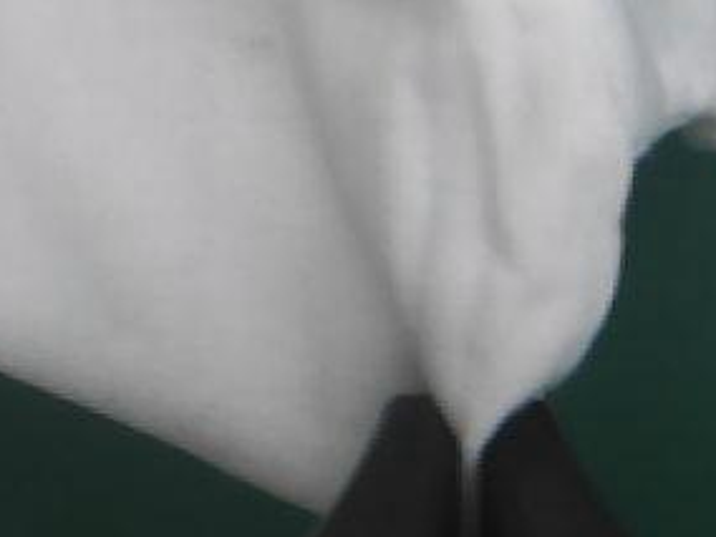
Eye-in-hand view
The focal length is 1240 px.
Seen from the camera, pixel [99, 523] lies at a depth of 230 mm.
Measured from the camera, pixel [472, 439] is 108 mm away.
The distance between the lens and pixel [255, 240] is 137 mm.
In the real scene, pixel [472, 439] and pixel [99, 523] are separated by 137 mm, point to point.
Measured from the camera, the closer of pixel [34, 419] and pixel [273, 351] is pixel [273, 351].
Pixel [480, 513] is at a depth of 104 mm.
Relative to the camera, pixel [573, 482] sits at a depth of 100 mm.
